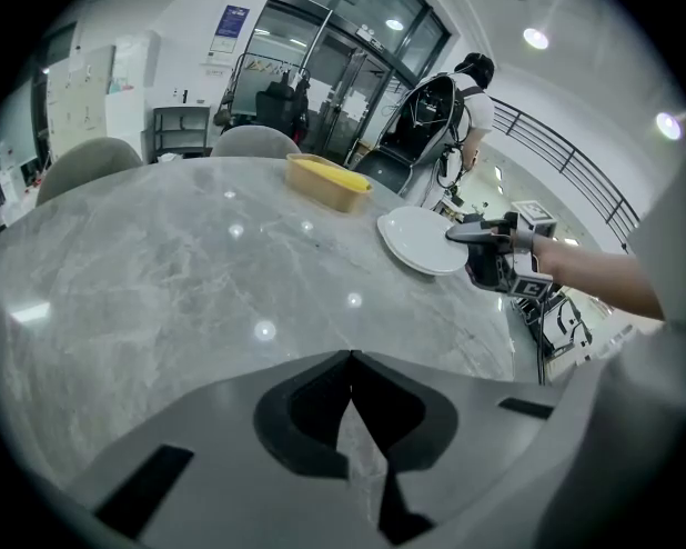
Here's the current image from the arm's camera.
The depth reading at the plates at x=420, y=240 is 267mm.
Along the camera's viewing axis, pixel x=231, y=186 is 221mm out.
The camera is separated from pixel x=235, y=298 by 121mm.
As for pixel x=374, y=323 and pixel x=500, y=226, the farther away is pixel x=500, y=226.
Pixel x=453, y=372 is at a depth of 153mm.
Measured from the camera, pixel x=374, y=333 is 153mm away.
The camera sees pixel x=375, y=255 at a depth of 240mm.
